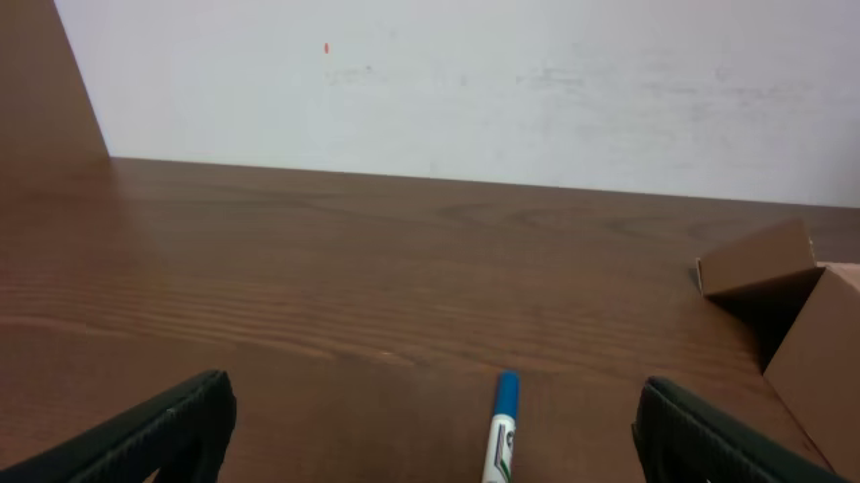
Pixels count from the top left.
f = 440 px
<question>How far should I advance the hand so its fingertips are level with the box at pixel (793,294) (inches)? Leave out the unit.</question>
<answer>8.2</answer>
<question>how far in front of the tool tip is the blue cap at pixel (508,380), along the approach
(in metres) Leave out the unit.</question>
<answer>0.161</answer>
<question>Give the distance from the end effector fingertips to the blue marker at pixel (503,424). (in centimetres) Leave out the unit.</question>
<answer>19.4</answer>
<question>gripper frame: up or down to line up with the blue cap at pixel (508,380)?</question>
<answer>down</answer>
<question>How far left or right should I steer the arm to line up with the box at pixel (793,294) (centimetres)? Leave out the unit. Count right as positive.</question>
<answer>+27.4</answer>
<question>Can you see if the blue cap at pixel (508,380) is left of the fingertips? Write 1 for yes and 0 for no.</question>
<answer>0</answer>
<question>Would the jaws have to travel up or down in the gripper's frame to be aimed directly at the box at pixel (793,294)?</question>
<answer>down</answer>
